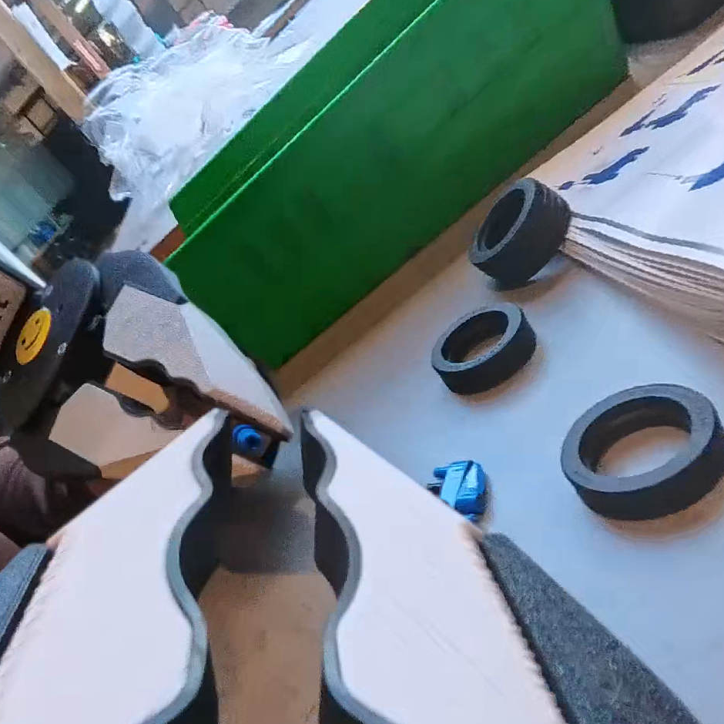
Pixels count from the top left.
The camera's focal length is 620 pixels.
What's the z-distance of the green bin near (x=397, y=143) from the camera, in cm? 38
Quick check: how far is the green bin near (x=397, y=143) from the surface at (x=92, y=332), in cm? 22
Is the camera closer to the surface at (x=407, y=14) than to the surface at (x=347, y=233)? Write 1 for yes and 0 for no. 0
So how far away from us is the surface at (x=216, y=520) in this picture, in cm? 33
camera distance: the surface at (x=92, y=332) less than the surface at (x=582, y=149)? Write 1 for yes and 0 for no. 1
